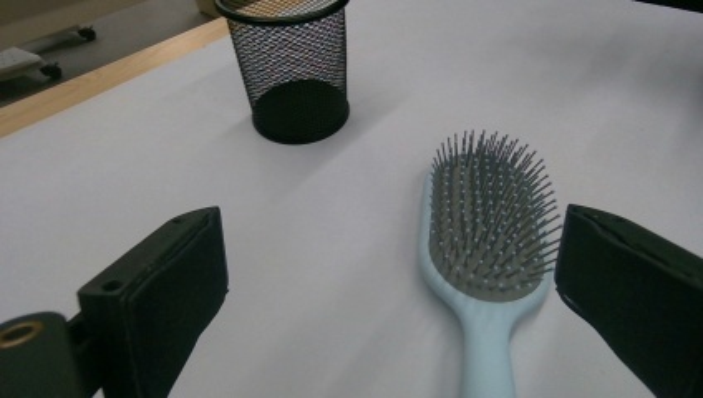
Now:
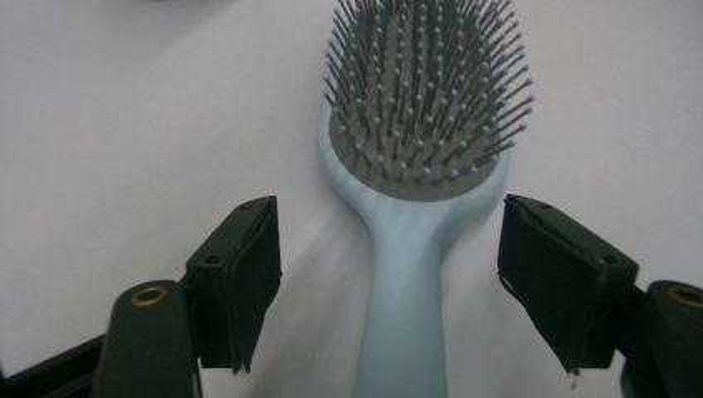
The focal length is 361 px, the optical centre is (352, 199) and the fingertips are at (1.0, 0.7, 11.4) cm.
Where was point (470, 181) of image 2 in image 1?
[525, 294]
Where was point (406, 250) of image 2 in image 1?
[487, 341]
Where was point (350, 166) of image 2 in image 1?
[446, 276]
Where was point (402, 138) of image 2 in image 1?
[479, 262]
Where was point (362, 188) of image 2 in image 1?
[454, 291]
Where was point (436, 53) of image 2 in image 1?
[499, 210]
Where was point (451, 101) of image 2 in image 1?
[512, 241]
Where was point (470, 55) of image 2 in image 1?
[522, 209]
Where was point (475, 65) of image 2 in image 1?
[524, 216]
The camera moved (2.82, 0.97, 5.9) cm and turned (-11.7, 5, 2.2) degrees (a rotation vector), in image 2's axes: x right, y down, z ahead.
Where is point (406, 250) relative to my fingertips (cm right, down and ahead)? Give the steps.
Same point in image 1: (487, 341)
Lens distortion: small
Corrected for the turn = (487, 341) rotated by (11.7, -5, -2.2) degrees = (449, 254)
Disparity in x = 449 − 406 = 43 px
Pixels from centre = 449 − 352 = 97 px
Depth = (focal length × move right − pixels from centre × move ahead) ÷ disparity = (361 × 2.82 − 97 × 5.9) ÷ 43 = (1018.02 − 572.3) ÷ 43 = 445.72 ÷ 43 = 10.4 cm
Right of the camera = (x − centre x) × depth ÷ focal length = (406 − 352) × 10.4 ÷ 361 = 1.6 cm
Down from the camera = (y − centre y) × depth ÷ focal length = (250 − 199) × 10.4 ÷ 361 = 1.5 cm
Offset = (right, down, depth) − fingertips = (1.6, 1.5, 10.4) − (1.0, 0.7, 11.4) = (0.6, 0.8, -1.0) cm
Would the fingertips close on that exact spot? yes
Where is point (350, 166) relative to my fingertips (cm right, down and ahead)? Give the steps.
Same point in image 1: (446, 276)
Lens distortion: small
Corrected for the turn = (446, 276) rotated by (11.7, -5, -2.2) degrees = (413, 197)
Disparity in x = 413 − 350 = 63 px
Pixels from centre = 413 − 352 = 61 px
Depth = (focal length × move right − pixels from centre × move ahead) ÷ disparity = (361 × 2.82 − 61 × 5.9) ÷ 63 = (1018.02 − 359.9) ÷ 63 = 658.12 ÷ 63 = 10.4 cm
Right of the camera = (x − centre x) × depth ÷ focal length = (350 − 352) × 10.4 ÷ 361 = -0.1 cm
Down from the camera = (y − centre y) × depth ÷ focal length = (166 − 199) × 10.4 ÷ 361 = -1.0 cm
Offset = (right, down, depth) − fingertips = (-0.1, -1.0, 10.4) − (1.0, 0.7, 11.4) = (-1.1, -1.7, -1.0) cm
Would the fingertips close on that exact spot? no
